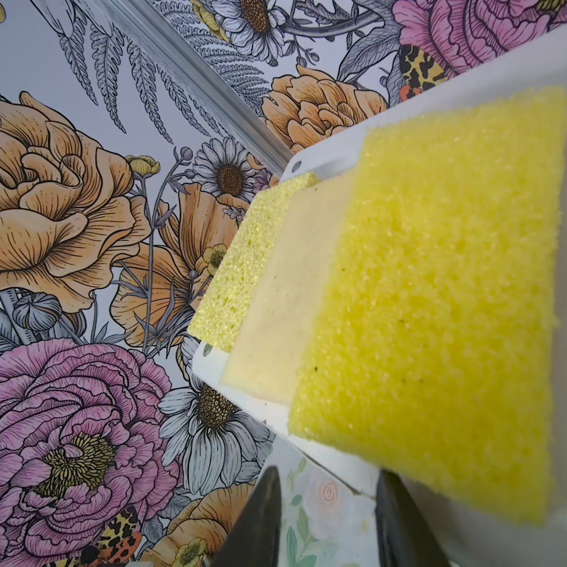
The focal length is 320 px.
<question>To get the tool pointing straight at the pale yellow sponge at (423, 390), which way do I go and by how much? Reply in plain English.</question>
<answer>Before approaching the pale yellow sponge at (423, 390), the arm must first move 2.8 centimeters right and 2.7 centimeters up.</answer>
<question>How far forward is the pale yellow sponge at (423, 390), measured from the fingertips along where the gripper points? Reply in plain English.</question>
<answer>The fingertips would come level with the pale yellow sponge at (423, 390) after a forward move of 0.6 centimeters.</answer>
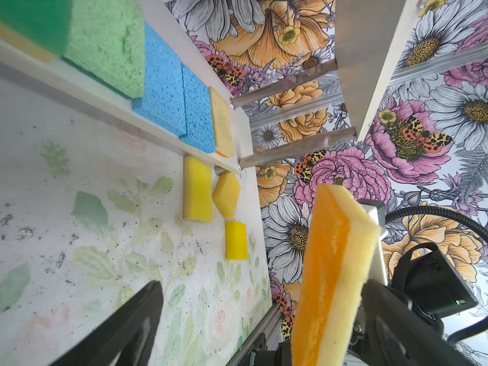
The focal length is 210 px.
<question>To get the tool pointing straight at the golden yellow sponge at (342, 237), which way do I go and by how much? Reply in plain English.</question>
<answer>Before approaching the golden yellow sponge at (342, 237), the arm must first move 4.0 centimeters right and 1.8 centimeters up.</answer>
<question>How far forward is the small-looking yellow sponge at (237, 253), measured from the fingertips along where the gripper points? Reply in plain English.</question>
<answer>The fingertips would come level with the small-looking yellow sponge at (237, 253) after a forward move of 30.4 centimeters.</answer>
